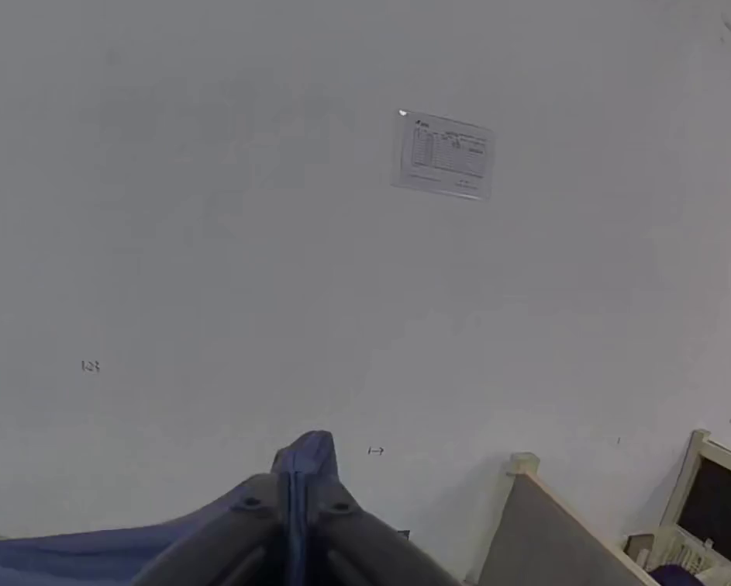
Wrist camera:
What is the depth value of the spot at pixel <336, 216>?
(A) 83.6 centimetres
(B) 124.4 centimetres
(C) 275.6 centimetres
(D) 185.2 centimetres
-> (A)
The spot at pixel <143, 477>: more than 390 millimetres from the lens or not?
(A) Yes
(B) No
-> (A)
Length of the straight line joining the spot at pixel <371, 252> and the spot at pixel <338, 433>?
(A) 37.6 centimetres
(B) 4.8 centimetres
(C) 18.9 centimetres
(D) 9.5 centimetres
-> (A)
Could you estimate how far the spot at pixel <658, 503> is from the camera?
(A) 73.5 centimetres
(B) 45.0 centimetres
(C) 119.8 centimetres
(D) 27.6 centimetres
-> (C)
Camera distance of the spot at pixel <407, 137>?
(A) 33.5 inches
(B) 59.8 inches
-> (A)
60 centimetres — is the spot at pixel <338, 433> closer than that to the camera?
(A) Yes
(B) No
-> (B)
